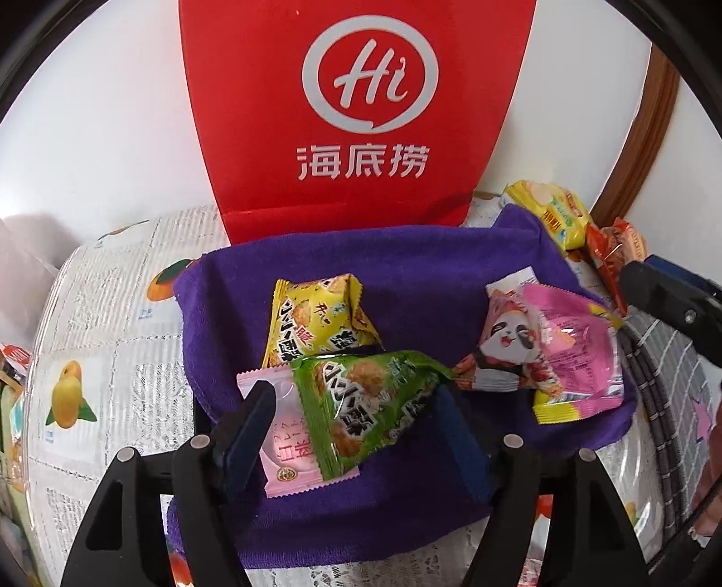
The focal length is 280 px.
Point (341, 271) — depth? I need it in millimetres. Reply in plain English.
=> That's 217mm.
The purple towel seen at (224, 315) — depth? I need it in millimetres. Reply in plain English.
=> That's 173mm.
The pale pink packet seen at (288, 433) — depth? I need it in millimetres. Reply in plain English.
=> That's 135mm.
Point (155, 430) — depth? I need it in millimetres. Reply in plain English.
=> That's 136mm.
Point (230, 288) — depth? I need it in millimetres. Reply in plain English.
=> That's 188mm.
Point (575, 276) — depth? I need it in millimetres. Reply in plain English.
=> That's 220mm.
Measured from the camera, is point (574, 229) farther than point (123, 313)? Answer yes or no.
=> Yes.
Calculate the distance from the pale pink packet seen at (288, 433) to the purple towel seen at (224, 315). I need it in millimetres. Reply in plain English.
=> Around 90mm.
